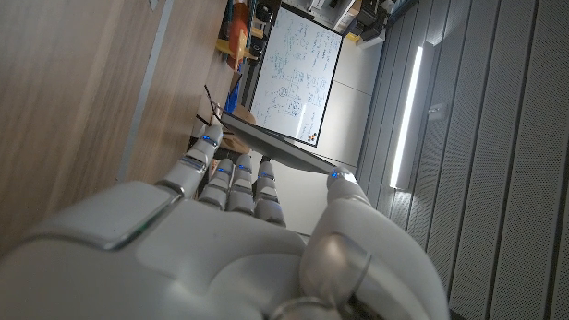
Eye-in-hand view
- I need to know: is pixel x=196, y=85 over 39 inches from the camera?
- No.
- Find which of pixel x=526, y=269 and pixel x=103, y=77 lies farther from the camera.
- Pixel x=526, y=269.
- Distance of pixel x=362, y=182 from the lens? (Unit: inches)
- 91.0 inches.
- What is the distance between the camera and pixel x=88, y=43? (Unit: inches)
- 6.1 inches.
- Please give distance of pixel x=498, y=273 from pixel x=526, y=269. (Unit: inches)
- 4.6 inches.
